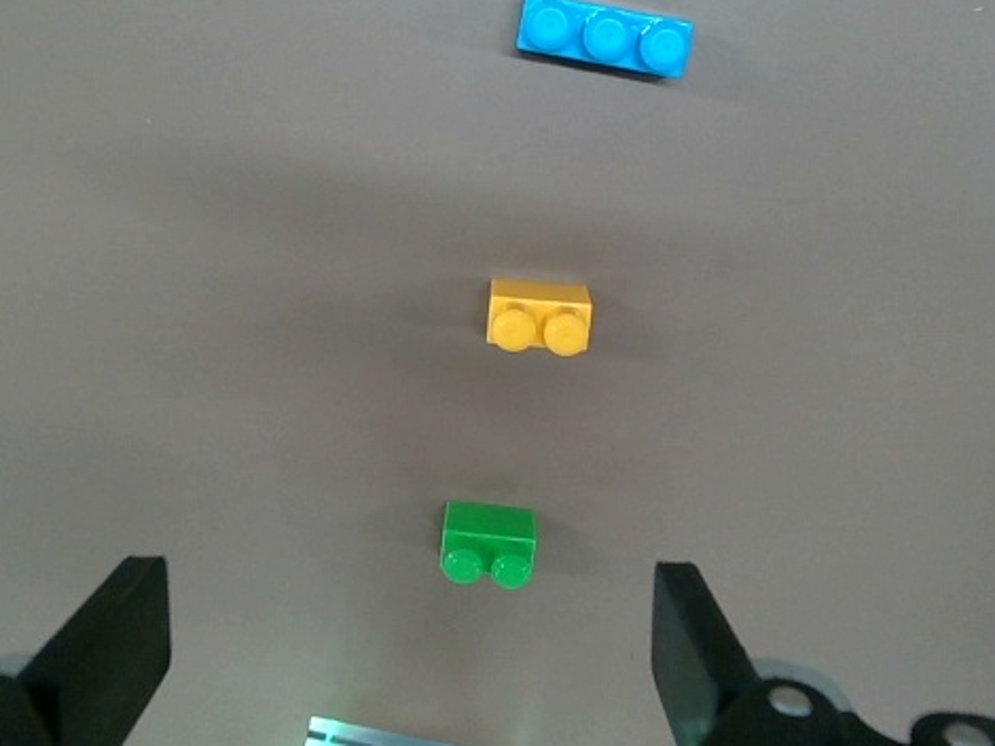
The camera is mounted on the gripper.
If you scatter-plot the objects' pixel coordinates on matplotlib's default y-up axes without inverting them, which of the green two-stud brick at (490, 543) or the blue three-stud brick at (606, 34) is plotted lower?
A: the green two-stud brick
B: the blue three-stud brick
B: the blue three-stud brick
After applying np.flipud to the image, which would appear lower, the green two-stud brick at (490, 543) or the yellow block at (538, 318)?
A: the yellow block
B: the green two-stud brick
A: the yellow block
